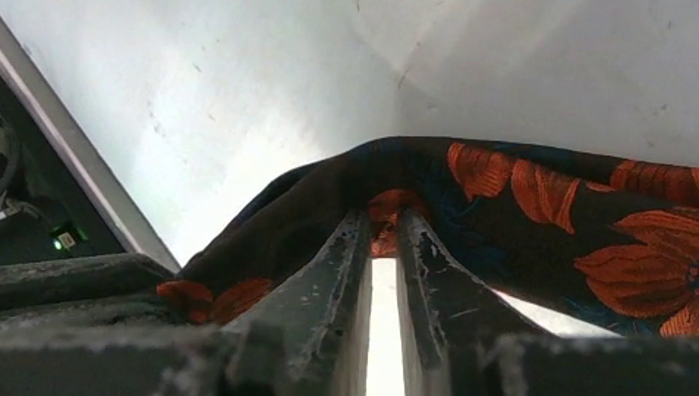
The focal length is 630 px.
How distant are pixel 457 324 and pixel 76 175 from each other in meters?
0.231

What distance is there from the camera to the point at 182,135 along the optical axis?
0.696ft

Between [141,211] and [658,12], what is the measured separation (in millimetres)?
208

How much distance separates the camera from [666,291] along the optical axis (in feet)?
0.335

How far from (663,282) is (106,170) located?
0.221 meters

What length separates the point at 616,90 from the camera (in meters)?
0.110

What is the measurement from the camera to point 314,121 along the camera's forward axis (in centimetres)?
16.7

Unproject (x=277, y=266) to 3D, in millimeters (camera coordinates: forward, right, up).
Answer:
(127, -14, -13)

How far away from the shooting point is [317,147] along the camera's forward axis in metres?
0.170

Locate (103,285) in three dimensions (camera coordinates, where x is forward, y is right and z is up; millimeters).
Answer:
(114, -43, -15)

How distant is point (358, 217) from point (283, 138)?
50 mm

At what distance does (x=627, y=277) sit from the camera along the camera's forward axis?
0.106 metres

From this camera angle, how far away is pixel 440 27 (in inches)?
5.09

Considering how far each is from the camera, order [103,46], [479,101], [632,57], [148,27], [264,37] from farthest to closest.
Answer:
[103,46], [148,27], [264,37], [479,101], [632,57]

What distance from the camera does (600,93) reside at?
112 millimetres

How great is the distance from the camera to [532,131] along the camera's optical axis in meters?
0.125

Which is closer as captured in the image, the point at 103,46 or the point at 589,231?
the point at 589,231

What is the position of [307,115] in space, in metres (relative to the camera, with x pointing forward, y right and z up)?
(0.167, -0.011, 0.022)

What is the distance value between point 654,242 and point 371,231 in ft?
0.190

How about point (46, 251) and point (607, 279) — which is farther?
point (46, 251)

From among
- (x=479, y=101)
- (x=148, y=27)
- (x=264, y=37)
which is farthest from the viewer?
(x=148, y=27)

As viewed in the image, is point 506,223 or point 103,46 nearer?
point 506,223
